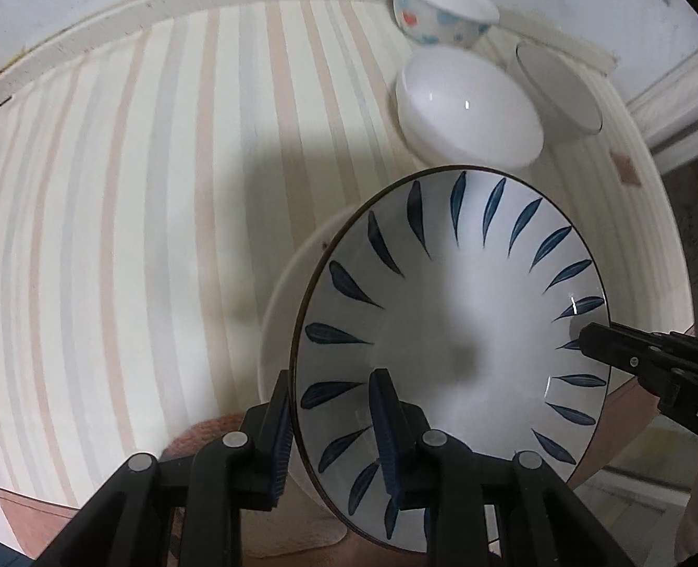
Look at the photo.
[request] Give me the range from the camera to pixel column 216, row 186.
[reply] 22.6cm.
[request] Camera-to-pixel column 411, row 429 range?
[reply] 8.0cm.
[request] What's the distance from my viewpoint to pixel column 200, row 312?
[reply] 20.7cm.
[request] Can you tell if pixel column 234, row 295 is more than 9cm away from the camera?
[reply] Yes.
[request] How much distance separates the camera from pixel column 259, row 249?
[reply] 22.2cm.
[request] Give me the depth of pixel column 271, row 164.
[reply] 23.6cm.
